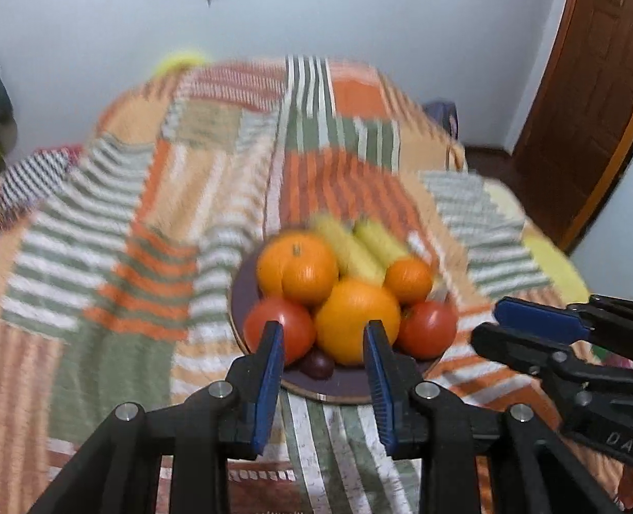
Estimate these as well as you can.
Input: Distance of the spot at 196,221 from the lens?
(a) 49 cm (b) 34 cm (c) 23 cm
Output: (b)
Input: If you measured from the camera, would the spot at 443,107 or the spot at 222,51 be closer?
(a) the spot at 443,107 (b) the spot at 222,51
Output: (b)
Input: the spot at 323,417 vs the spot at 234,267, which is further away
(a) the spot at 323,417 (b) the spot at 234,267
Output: (b)
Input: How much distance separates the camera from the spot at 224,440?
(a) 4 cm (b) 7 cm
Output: (b)
